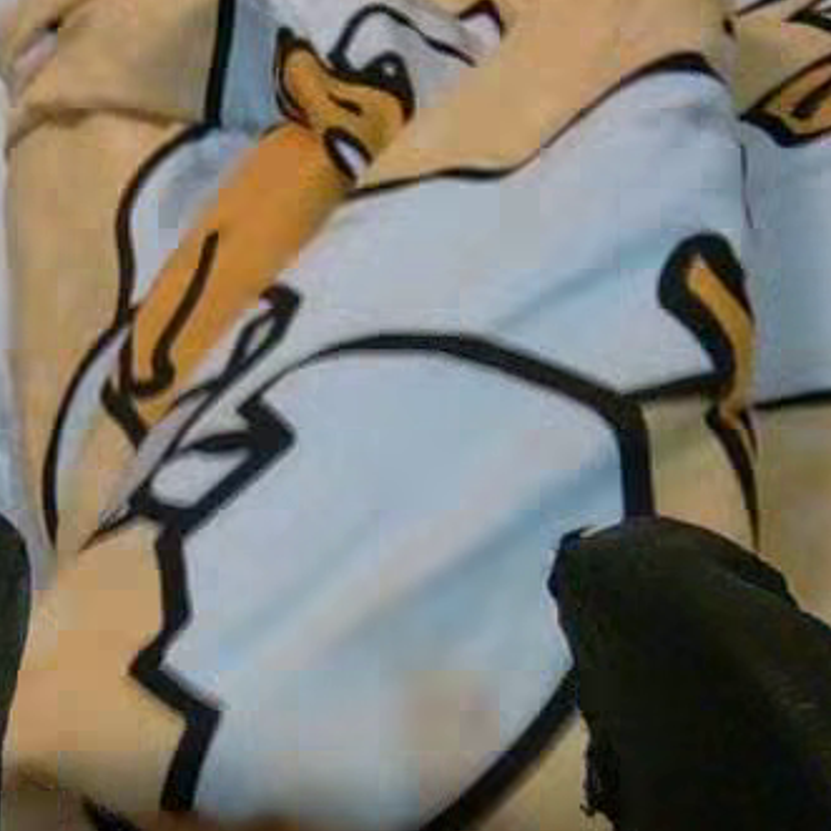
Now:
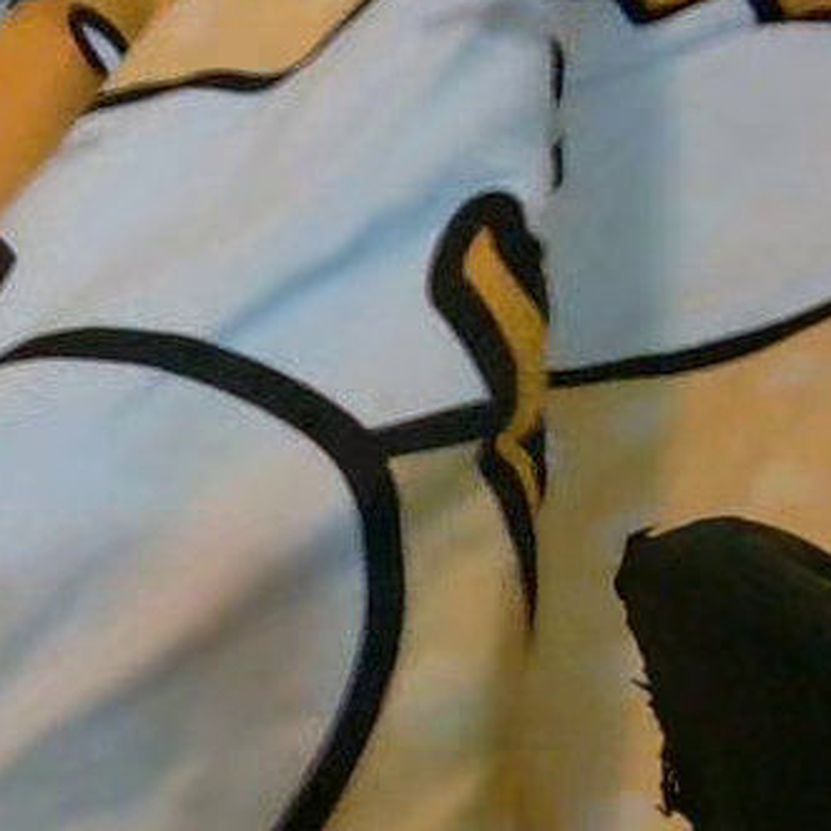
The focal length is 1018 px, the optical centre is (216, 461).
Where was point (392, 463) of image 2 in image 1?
[642, 413]
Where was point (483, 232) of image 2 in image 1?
[700, 260]
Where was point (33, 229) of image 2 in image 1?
[315, 278]
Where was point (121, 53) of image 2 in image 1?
[367, 162]
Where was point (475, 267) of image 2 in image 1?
[697, 282]
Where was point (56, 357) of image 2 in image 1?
[357, 355]
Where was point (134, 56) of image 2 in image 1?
[380, 162]
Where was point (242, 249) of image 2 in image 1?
[502, 278]
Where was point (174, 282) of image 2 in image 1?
[448, 302]
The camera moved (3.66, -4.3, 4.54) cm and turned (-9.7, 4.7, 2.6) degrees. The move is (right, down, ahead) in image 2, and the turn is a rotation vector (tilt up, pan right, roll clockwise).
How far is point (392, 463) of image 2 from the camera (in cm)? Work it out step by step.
Match in image 1: (642, 413)
Lens distortion: small
With the camera's turn undone = (642, 413) rotated by (9.7, -4.7, -2.6) degrees = (549, 224)
Disparity in y = 224 - 463 = -239 px
Pixels from centre = 224 - 461 = -237 px
Depth = (focal length * move down - pixels from centre * move ahead) / disparity = (1018 * (-4.3) - (-237) * 4.54) / (-239) = (-4377.4 - (-1075.98)) / (-239) = -3301.42 / (-239) = 13.8 cm
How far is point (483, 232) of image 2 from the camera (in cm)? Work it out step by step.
Match in image 1: (700, 260)
Lens distortion: small
With the camera's turn undone = (700, 260) rotated by (9.7, -4.7, -2.6) degrees = (609, 63)
Disparity in y = 63 - 232 = -169 px
Pixels from centre = 63 - 461 = -398 px
Depth = (focal length * move down - pixels from centre * move ahead) / disparity = (1018 * (-4.3) - (-398) * 4.54) / (-169) = (-4377.4 - (-1806.92)) / (-169) = -2570.48 / (-169) = 15.2 cm
